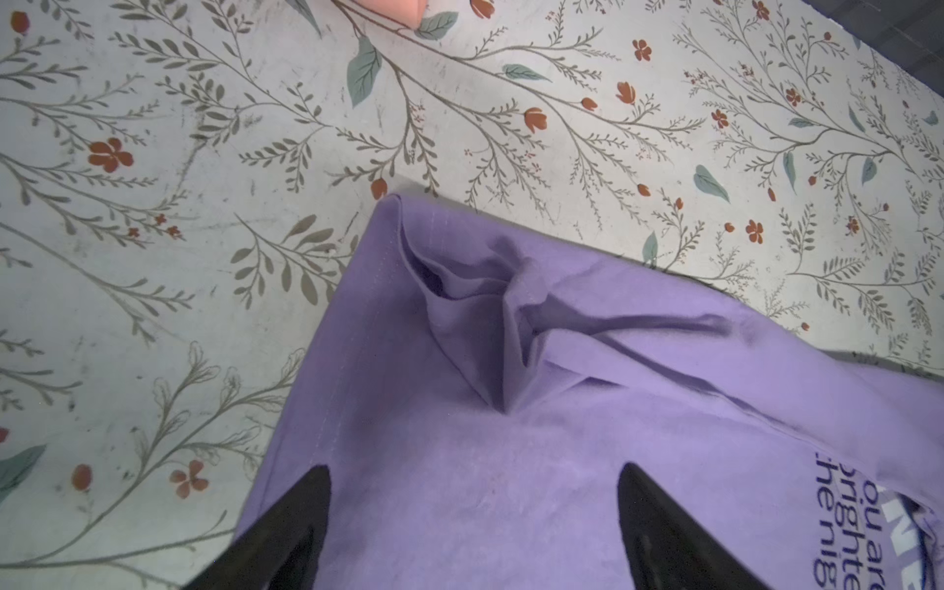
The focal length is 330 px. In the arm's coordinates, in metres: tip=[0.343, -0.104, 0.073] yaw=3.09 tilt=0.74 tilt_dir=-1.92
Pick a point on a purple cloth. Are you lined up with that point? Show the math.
Purple cloth: at (513, 363)
Spot straight below the gripper: (435, 447)
Offset right in the picture ≈ 0.030 m
Offset up in the picture ≈ 0.034 m
Picture right, in the arm's axes = (cos(yaw), sin(yaw)) = (cos(3.09), sin(3.09)) = (-0.999, 0.052)
Picture up, in the arm's axes = (-sin(yaw), cos(yaw)) = (-0.052, -0.999)
Move = offset right × picture right + offset up × picture up = 0.030 × (-0.999, 0.052) + 0.034 × (-0.052, -0.999) = (-0.032, -0.032) m
Goal = tip + move = (0.343, -0.104) + (-0.032, -0.032) = (0.311, -0.136) m
Length of the move = √((-0.032)² + (-0.032)²) = 0.045 m
Lined up (within 0.02 m)? 0.045 ≥ 0.02, so no
